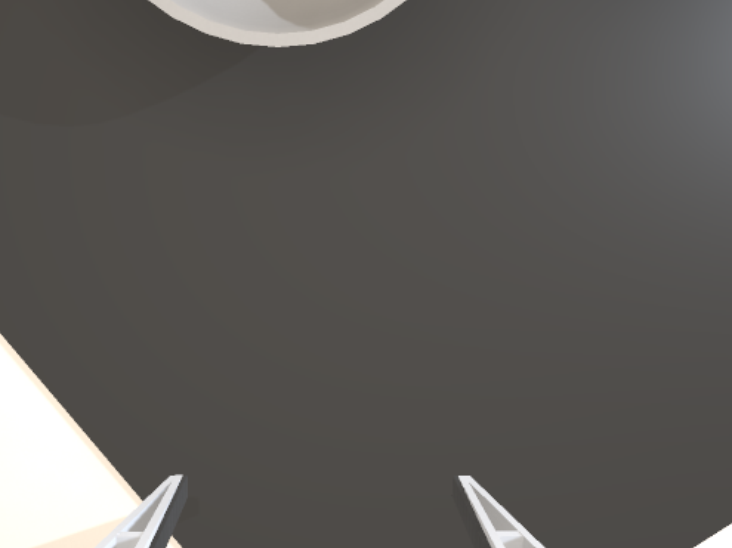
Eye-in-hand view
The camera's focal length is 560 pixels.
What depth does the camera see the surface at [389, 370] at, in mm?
182 mm
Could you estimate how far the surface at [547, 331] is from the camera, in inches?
7 in
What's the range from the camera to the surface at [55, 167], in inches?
6 in
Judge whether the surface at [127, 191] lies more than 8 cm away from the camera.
Yep
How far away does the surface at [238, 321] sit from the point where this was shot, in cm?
17 cm
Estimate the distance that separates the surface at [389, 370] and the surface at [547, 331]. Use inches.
2 in
